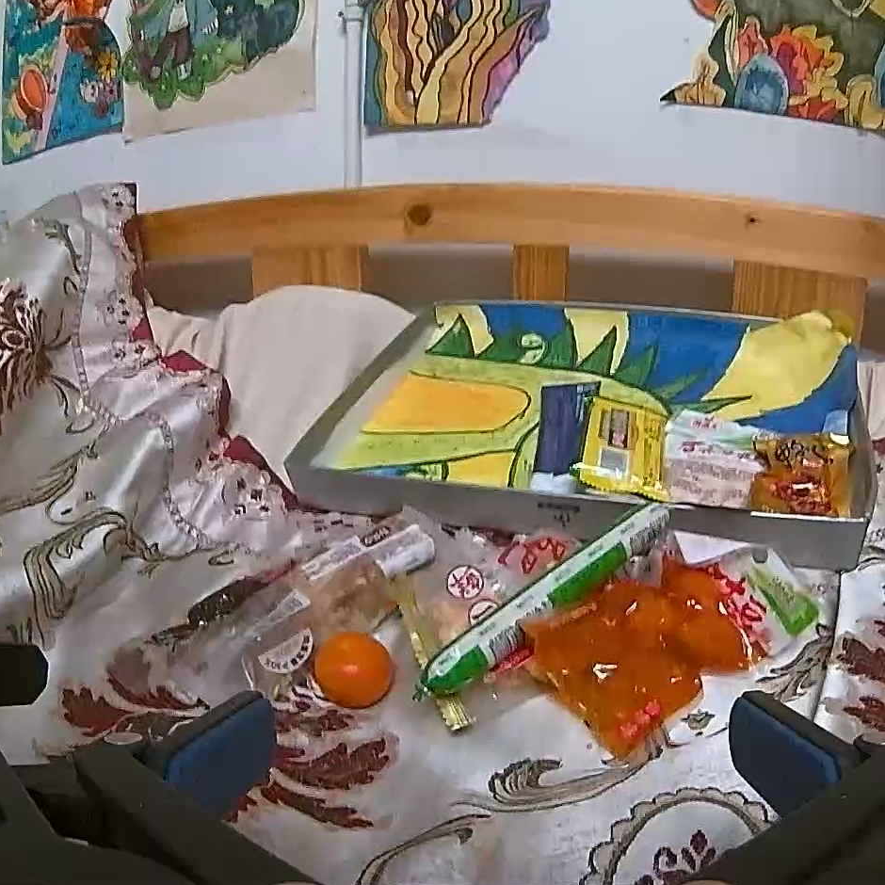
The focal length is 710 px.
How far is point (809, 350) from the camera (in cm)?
49.6
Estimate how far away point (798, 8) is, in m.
0.470
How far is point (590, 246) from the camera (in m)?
0.558
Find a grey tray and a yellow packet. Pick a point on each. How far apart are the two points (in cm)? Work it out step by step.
Grey tray: pixel (826, 543), depth ~ 33.6 cm
Yellow packet: pixel (622, 437), depth ~ 42.3 cm
Gap in the image plane ~ 11.3 cm
Depth gap = 42.3 - 33.6 = 8.7 cm
Straight-line distance = sqrt(gap in the image plane**2 + depth gap**2) = sqrt(11.3**2 + 8.7**2) = 14.3 cm
